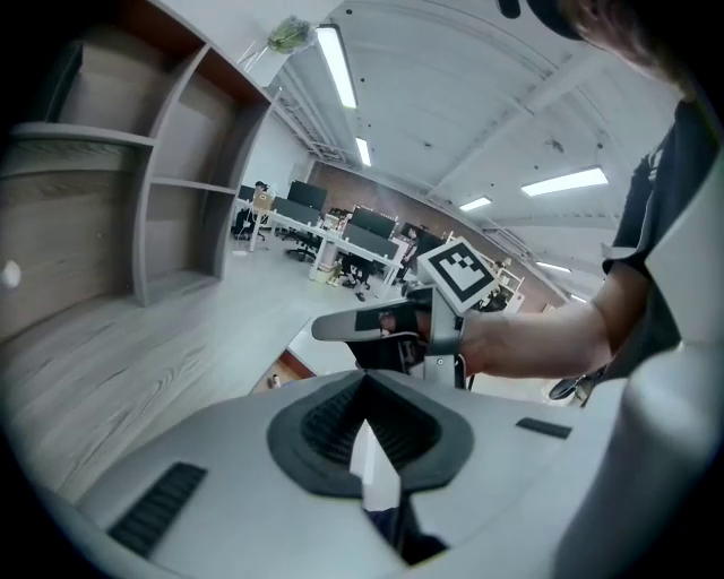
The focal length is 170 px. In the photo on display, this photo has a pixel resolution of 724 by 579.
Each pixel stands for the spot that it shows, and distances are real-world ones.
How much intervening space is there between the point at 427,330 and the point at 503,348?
8.4cm

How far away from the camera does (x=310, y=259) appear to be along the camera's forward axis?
3236 millimetres

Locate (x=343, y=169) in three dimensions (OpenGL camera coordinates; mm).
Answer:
(-580, 3238, -4051)

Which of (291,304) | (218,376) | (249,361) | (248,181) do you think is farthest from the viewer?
(248,181)

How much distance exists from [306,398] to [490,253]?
5.785 metres

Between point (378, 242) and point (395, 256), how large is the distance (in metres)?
0.283

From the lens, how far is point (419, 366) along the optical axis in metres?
0.152

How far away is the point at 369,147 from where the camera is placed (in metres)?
2.988

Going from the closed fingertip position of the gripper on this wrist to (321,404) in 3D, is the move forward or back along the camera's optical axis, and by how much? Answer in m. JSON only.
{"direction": "back", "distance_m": 0.042}

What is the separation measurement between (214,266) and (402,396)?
610 millimetres

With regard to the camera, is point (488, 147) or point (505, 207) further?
point (505, 207)

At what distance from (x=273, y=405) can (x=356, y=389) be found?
4.8 centimetres

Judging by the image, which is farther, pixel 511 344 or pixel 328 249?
pixel 328 249

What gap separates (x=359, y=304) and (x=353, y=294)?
0.287m

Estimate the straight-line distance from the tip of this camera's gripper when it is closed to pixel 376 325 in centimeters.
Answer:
4.3

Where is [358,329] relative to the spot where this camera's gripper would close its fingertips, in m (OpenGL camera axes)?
(-0.014, 0.017, -0.040)

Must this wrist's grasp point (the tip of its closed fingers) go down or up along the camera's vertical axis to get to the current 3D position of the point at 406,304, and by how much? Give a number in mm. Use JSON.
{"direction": "up", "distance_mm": 39}

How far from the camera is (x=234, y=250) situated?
213.7cm

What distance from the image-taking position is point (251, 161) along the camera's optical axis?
2410mm

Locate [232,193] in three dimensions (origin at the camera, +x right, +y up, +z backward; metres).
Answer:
(-0.355, 0.256, -0.358)

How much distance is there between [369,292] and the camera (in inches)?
120.08

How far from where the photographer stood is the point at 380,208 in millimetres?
4289

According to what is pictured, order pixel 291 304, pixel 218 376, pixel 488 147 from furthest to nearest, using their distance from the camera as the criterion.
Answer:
pixel 488 147 → pixel 291 304 → pixel 218 376

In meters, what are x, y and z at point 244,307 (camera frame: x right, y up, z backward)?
(-0.313, -0.047, -0.393)

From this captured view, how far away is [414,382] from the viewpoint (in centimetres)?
8.7

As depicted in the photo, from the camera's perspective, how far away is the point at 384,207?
4276 millimetres

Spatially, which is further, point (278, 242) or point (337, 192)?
point (337, 192)
